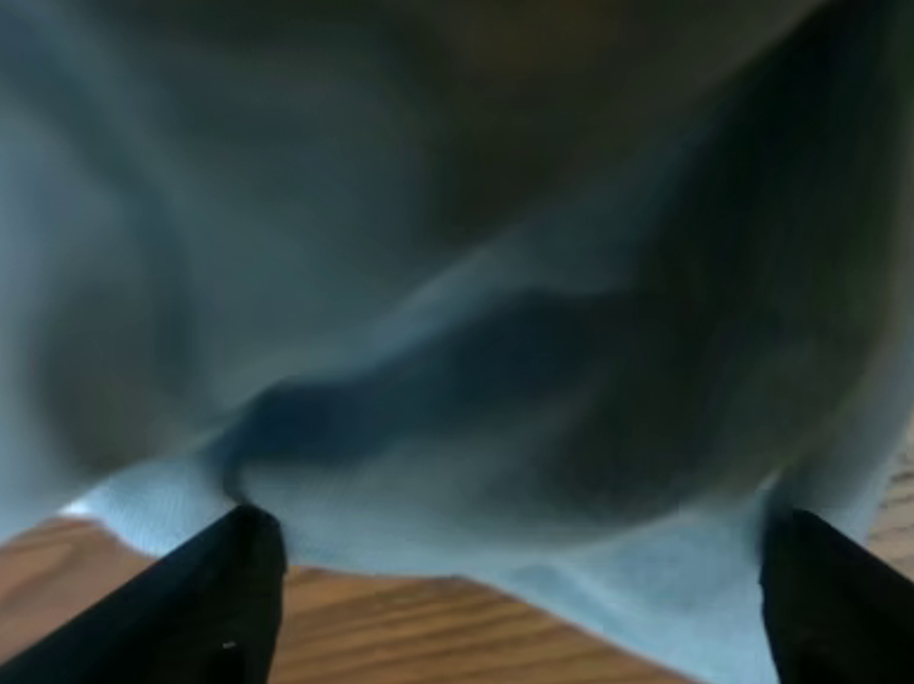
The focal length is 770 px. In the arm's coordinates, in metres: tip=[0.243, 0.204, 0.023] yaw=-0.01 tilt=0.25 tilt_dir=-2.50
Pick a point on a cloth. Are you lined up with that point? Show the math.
Cloth: pixel (371, 188)
Where the gripper would land: (555, 401)
Error right in the image: about -0.026 m
Error up in the image: about 0.033 m
Image right, in the arm's axes = (cos(yaw), sin(yaw)) = (cos(-0.01), sin(-0.01)) = (1.000, -0.010)
Image up, in the arm's axes = (-sin(yaw), cos(yaw)) = (0.010, 1.000)
Move = error right * image right + error up * image up = -0.026 * (1.000, -0.010) + 0.033 * (0.010, 1.000) = (-0.026, 0.033) m
New position = tip + move = (0.243, 0.204) + (-0.026, 0.033) = (0.217, 0.237) m
Length of the move = sqrt((-0.026)^2 + 0.033^2) = 0.042 m
Lined up (within 0.02 m)? 0.042 >= 0.02, so no
